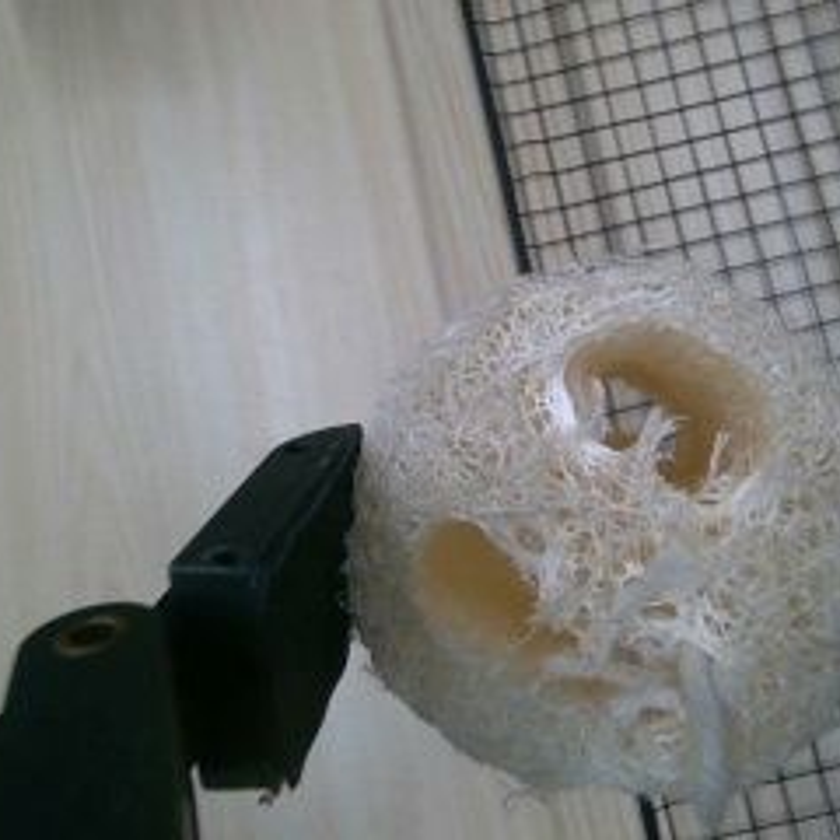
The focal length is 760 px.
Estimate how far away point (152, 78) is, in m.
0.30
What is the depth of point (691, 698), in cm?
6.9
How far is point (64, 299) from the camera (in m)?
0.29
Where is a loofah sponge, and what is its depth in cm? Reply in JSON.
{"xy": [610, 579], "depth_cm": 7.1}
